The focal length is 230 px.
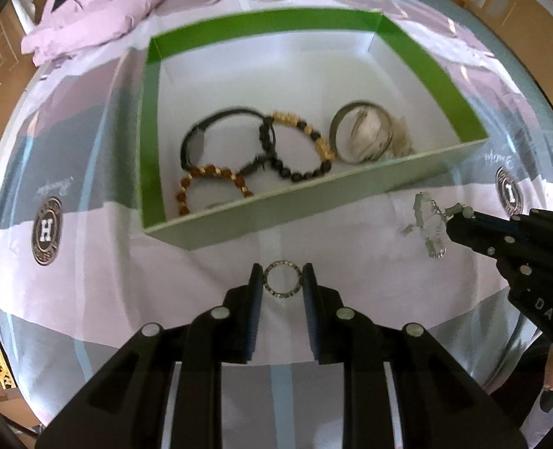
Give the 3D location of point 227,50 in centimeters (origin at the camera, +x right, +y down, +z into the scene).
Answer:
(-5.5, -19.1, 19.7)

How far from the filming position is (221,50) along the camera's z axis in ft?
0.635

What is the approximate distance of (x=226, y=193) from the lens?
0.599 feet

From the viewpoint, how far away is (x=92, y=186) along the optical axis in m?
0.181

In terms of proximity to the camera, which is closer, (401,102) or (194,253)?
(194,253)

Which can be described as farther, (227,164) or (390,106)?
(390,106)

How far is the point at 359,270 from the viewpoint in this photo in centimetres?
17.2

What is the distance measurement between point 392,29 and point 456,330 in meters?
0.342

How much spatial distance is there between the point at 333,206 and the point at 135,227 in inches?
6.57

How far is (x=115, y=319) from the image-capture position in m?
0.152

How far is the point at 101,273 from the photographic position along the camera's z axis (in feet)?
0.530

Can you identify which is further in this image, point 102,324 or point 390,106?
point 390,106

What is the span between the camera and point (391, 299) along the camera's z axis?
166mm

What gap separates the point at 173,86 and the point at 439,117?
0.983ft

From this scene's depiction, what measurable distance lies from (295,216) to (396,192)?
10.0cm

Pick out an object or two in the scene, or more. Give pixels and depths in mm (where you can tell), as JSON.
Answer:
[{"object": "black band", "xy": [207, 124]}, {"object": "grey bangle", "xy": [360, 131]}, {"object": "rumpled pink garment", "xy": [95, 16]}, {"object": "small metal ring", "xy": [282, 283]}, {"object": "green-walled box", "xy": [423, 68], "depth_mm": 166}, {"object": "black-and-gold beaded bracelet", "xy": [304, 139]}]

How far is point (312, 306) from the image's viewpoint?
0.090 m

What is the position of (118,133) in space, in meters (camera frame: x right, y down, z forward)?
(-0.169, -0.094, 0.187)
